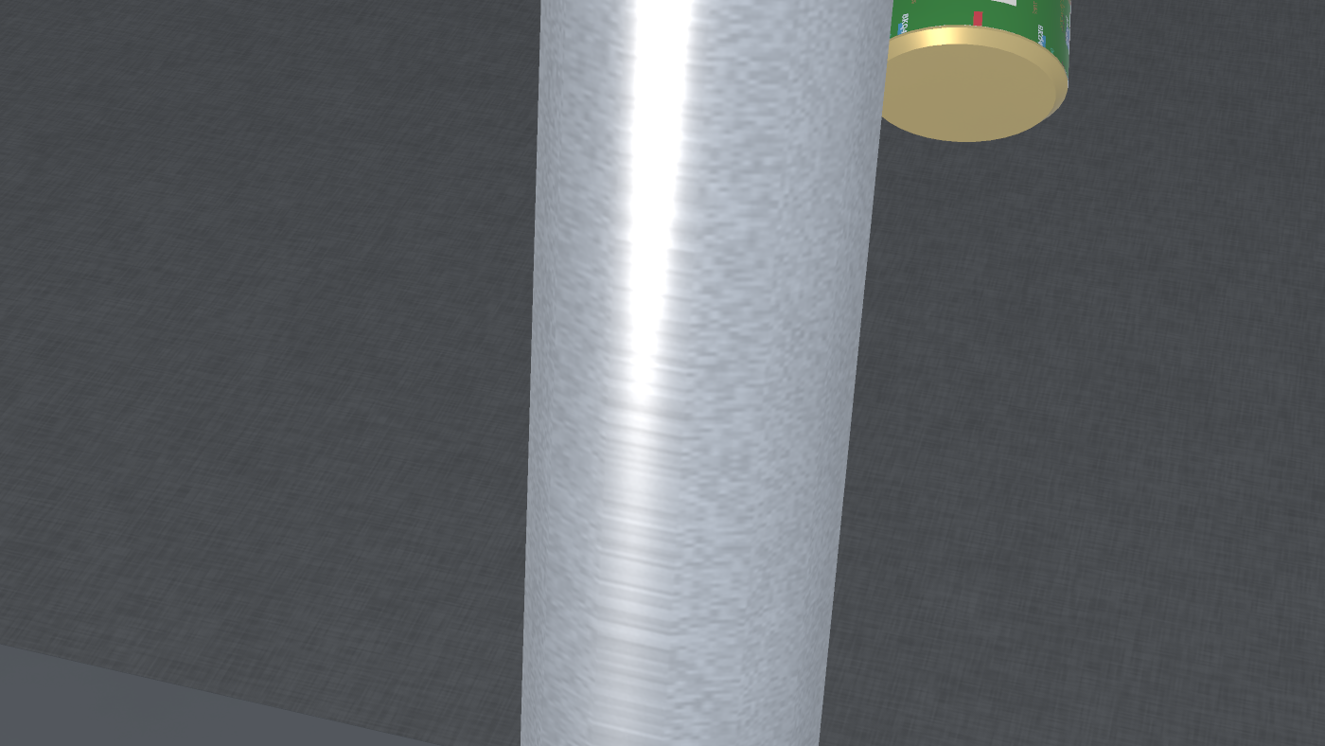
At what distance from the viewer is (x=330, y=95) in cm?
257.3

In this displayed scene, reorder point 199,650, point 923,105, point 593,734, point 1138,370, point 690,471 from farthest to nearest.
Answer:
point 1138,370
point 199,650
point 923,105
point 593,734
point 690,471

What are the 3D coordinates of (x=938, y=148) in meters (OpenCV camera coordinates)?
(0.306, -0.249, 2.493)

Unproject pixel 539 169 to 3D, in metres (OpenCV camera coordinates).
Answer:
(-0.017, -0.029, 0.317)

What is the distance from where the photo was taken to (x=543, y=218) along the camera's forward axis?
0.318 m

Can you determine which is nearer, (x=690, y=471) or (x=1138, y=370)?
(x=690, y=471)

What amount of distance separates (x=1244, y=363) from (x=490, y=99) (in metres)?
0.903

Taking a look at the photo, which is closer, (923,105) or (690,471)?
(690,471)

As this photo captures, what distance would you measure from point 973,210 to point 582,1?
2.131m

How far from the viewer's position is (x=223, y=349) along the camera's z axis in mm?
2191

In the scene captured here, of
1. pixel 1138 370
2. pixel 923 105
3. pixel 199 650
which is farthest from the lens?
pixel 1138 370

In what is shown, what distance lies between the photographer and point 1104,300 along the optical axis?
226.7cm

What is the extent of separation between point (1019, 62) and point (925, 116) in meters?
0.050

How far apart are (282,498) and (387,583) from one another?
0.499 ft

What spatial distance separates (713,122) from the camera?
0.963 feet

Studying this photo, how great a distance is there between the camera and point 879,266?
231.2cm

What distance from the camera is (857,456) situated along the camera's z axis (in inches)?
81.49

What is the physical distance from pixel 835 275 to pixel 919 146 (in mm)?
2213

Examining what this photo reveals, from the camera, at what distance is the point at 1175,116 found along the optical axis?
2550 millimetres

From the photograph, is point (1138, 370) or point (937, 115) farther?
point (1138, 370)

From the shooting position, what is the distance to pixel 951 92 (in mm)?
795

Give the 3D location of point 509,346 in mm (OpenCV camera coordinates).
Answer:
(-149, -26, 2199)

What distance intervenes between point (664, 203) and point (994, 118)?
1.728 feet
